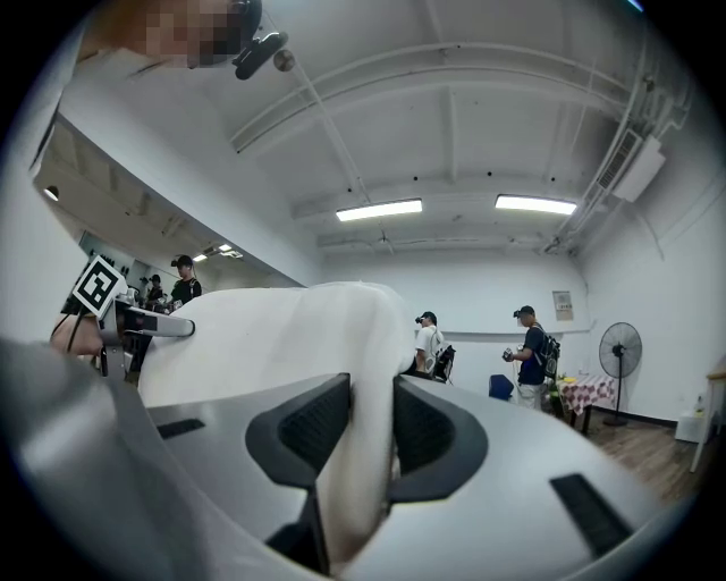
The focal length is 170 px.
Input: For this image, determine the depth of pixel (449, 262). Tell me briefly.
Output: In this image, the depth of pixel (449, 262) is roughly 303.2 cm.
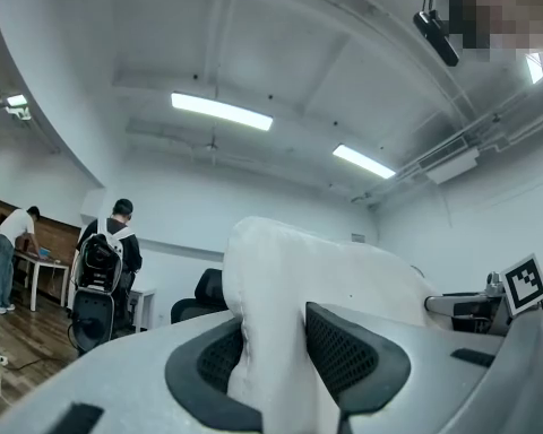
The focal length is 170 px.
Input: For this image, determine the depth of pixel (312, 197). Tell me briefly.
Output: In this image, the depth of pixel (312, 197) is roughly 351.4 cm.
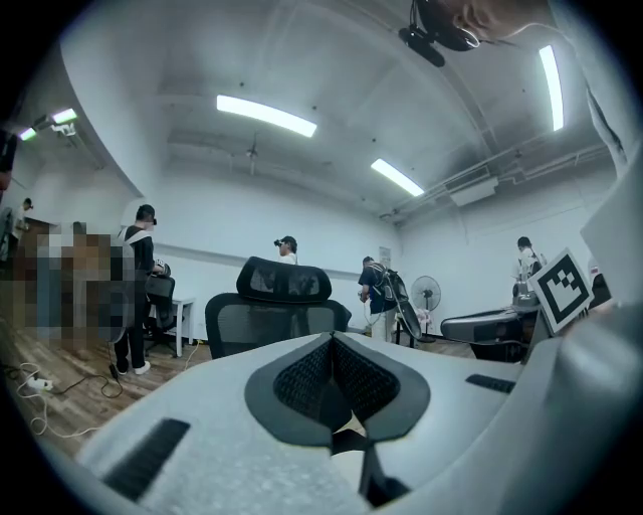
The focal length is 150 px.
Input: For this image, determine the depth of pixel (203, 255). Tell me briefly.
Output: In this image, the depth of pixel (203, 255) is roughly 200.2 cm.
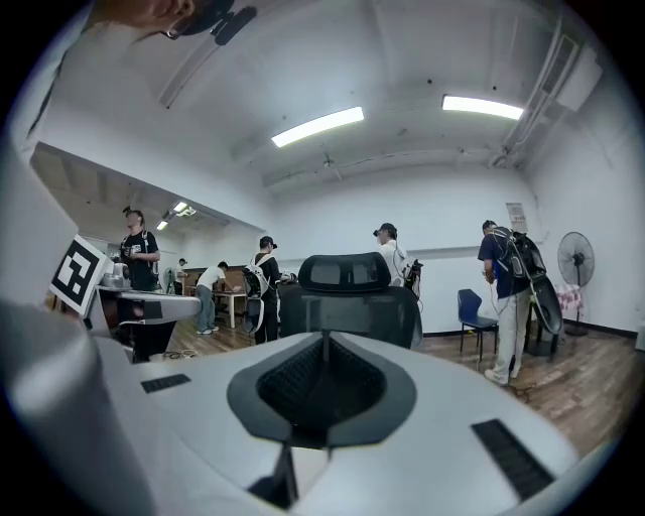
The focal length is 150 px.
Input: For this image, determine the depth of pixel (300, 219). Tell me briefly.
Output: In this image, the depth of pixel (300, 219) is roughly 311.0 cm.
